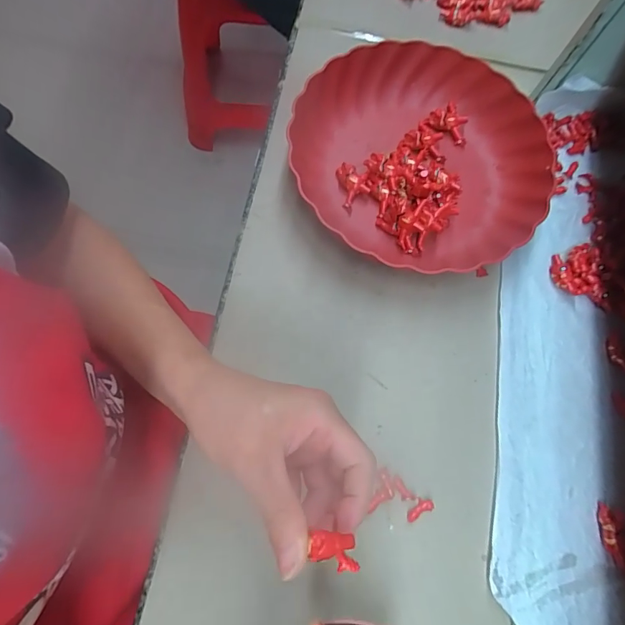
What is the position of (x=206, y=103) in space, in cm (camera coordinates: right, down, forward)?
(-28.8, -56.5, 111.4)

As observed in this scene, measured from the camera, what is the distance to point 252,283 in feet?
1.232

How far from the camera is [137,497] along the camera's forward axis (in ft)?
1.126

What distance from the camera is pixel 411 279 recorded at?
383 mm

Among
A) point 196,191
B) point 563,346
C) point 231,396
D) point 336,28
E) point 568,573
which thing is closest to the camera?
point 231,396

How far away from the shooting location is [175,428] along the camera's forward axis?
36.2cm

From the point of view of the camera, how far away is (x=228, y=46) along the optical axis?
1.366 meters

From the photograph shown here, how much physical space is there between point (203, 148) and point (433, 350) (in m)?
1.077

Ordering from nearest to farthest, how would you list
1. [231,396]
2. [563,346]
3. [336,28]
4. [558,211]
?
[231,396], [563,346], [558,211], [336,28]

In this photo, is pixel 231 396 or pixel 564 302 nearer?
pixel 231 396

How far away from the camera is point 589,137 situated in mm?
415

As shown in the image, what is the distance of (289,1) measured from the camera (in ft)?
2.619

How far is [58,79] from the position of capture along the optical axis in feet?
4.490

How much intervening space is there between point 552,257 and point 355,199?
0.192 m

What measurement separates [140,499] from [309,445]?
8.02 inches

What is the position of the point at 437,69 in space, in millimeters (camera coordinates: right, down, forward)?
(128, -249, 423)

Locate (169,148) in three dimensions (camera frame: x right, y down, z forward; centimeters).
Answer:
(-44.3, -50.7, 127.6)

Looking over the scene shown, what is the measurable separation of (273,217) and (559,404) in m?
0.301

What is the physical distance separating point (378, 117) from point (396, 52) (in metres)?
0.062

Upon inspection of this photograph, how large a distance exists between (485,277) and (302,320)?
177mm

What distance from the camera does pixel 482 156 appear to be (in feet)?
1.426

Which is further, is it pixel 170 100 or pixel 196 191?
pixel 196 191

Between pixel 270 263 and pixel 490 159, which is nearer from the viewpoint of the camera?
pixel 270 263
